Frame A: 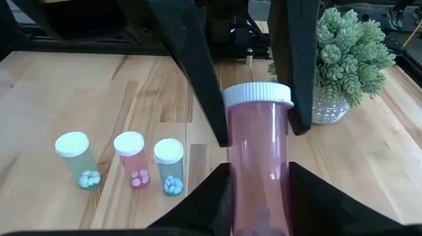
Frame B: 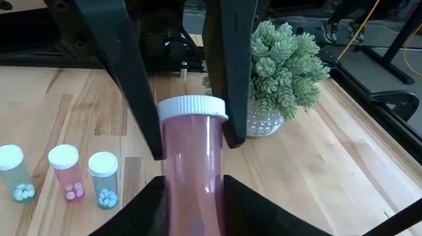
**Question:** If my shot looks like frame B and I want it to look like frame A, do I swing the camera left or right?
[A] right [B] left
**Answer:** [B] left

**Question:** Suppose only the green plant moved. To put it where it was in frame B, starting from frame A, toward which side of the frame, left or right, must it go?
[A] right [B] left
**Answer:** [B] left

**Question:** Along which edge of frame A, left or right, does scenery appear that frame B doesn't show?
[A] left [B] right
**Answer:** [A] left

